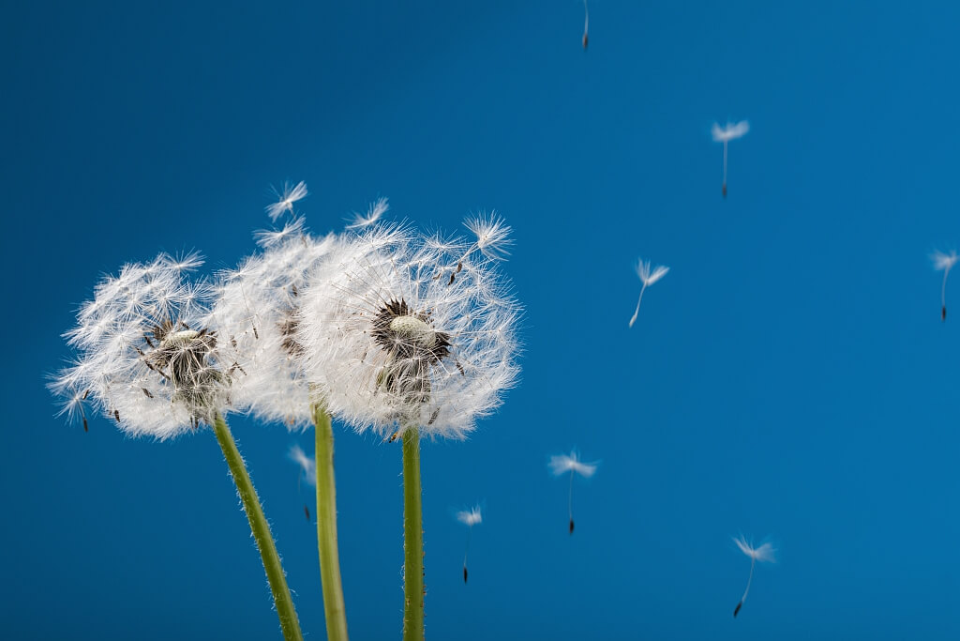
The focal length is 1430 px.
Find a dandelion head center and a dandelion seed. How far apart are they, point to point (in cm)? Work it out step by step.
Dandelion head center: at (187, 366), depth ≈ 25.9 cm
Dandelion seed: at (572, 468), depth ≈ 29.7 cm
Gap across the image ≈ 7.6 cm
Depth gap = 29.7 - 25.9 = 3.8 cm
Distance = √(gap across the image² + depth gap²) = √(7.6² + 3.8²) = 8.5 cm
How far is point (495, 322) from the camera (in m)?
0.267
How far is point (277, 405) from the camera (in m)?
0.278
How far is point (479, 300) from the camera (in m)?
0.267
